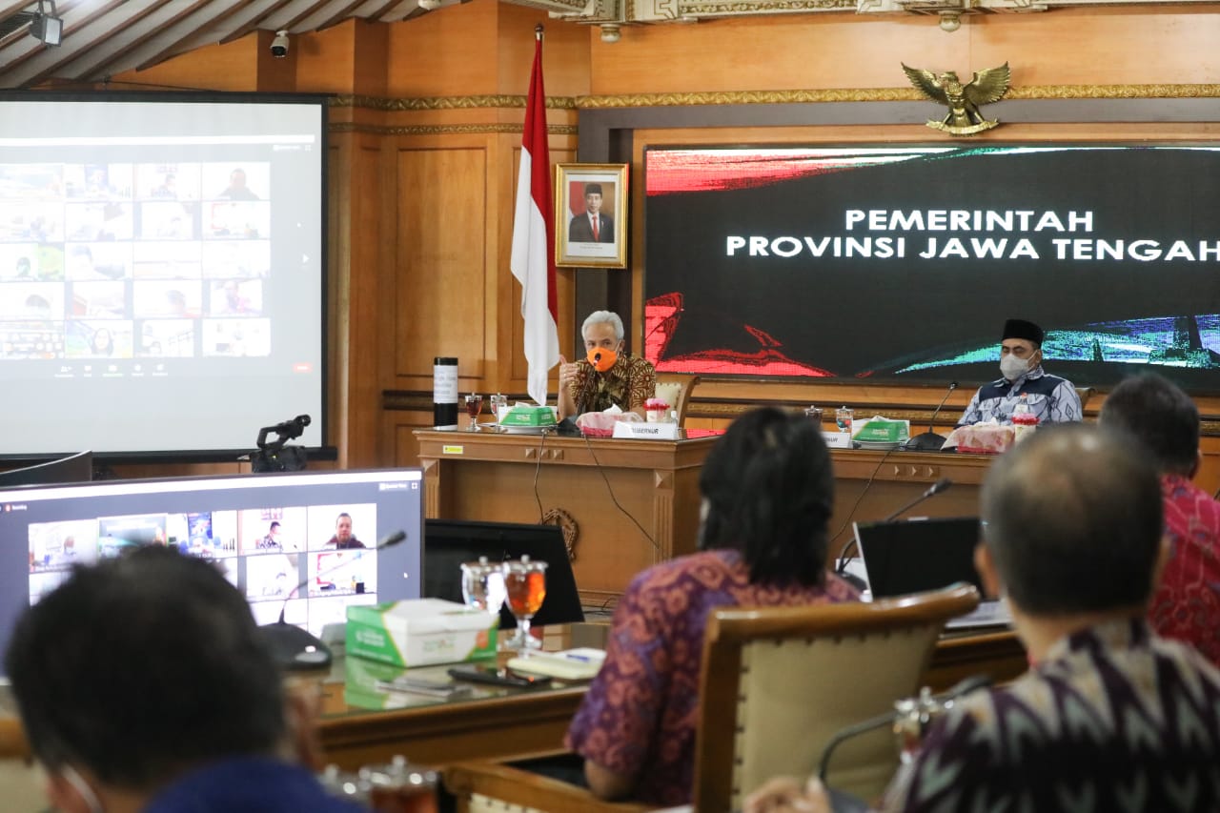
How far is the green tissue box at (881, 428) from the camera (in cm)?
644.1
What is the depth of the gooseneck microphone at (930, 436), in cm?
641.0
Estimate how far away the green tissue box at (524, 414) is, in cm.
677.7
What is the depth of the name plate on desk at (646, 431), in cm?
643.4
